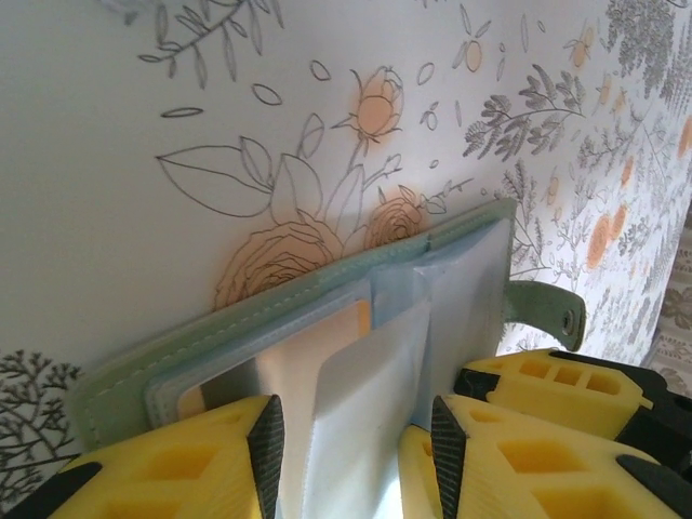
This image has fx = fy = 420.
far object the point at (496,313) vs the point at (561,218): the point at (561,218)
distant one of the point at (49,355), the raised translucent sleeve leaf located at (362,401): the raised translucent sleeve leaf located at (362,401)
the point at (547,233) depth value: 8.6 inches
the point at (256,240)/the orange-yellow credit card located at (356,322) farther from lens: the orange-yellow credit card located at (356,322)
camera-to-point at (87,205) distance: 2.8 inches
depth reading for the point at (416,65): 4.7 inches
